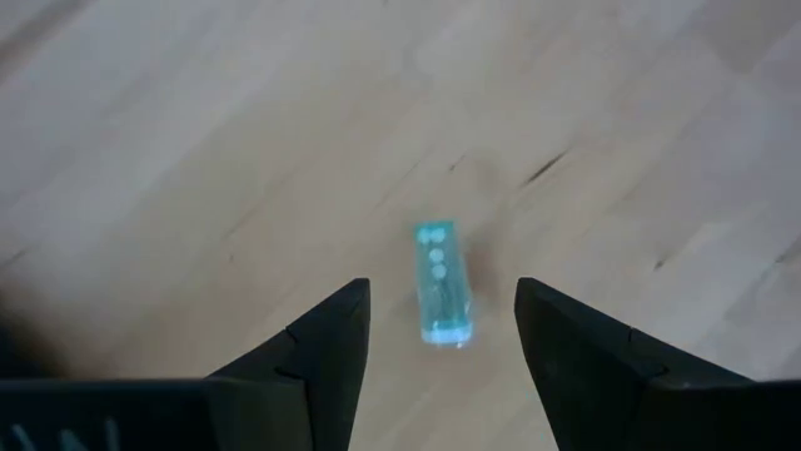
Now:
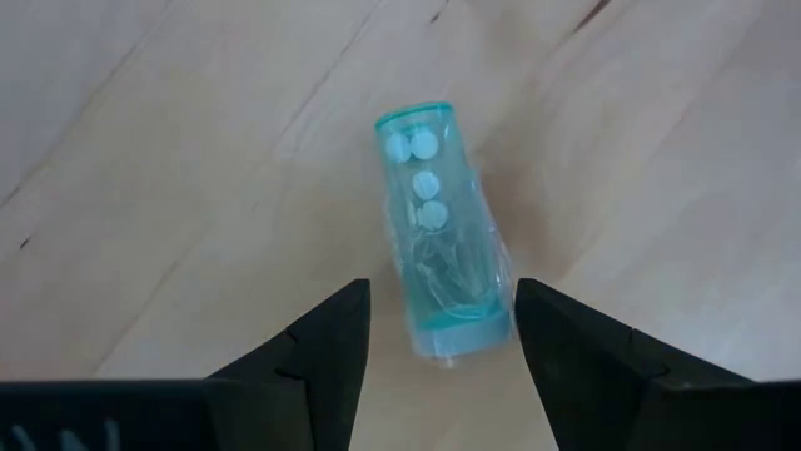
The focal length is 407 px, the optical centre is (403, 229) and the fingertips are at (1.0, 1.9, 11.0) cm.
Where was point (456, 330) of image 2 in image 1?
[446, 331]
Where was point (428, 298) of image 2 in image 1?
[433, 315]
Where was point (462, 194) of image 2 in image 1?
[454, 263]
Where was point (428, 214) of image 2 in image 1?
[436, 271]
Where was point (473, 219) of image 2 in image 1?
[459, 276]
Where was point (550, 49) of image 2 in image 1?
[514, 189]
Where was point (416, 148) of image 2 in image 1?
[433, 236]
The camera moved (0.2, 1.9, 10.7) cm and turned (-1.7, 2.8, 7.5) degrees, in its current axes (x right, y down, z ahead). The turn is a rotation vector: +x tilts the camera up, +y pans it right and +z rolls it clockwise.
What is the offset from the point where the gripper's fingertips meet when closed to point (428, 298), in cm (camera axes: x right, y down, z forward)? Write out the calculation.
In image 1: (433, 315)
Lens distortion: small
Without the rotation = (433, 315) rotated by (1.7, -2.8, -7.5) degrees = (423, 299)
Shift in x = 423 - 428 = -5 px, too small to triangulate
Estimated depth: about 11.1 cm
Right of the camera = (x - centre x) * depth / focal length = (428 - 403) * 11.1 / 407 = 0.7 cm
Down from the camera = (y - centre y) * depth / focal length = (298 - 229) * 11.1 / 407 = 1.9 cm
From the fingertips = (right, down, depth) - fingertips = (0.7, 1.9, 11.1) - (1.0, 1.9, 11.0) = (-0.3, 0.0, 0.1) cm
If I closed now, would that point be between the fingertips? yes
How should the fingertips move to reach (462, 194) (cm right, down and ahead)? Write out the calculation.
In image 1: (454, 263)
Lens distortion: small
Without the rotation = (454, 263) rotated by (1.7, -2.8, -7.5) degrees = (437, 245)
Shift in y = 245 - 194 = 51 px
Pixels from centre = 245 - 229 = 16 px
Depth = (focal length * move down - pixels from centre * move ahead) / shift = (407 * 1.9 - 16 * 10.7) / 51 = (773.3 - 171.2) / 51 = 602.1 / 51 = 11.8 cm
Right of the camera = (x - centre x) * depth / focal length = (462 - 403) * 11.8 / 407 = 1.7 cm
Down from the camera = (y - centre y) * depth / focal length = (194 - 229) * 11.8 / 407 = -1.0 cm
From the fingertips = (right, down, depth) - fingertips = (1.7, -1.0, 11.8) - (1.0, 1.9, 11.0) = (0.7, -2.9, 0.8) cm
If I closed now, would that point be between the fingertips? no
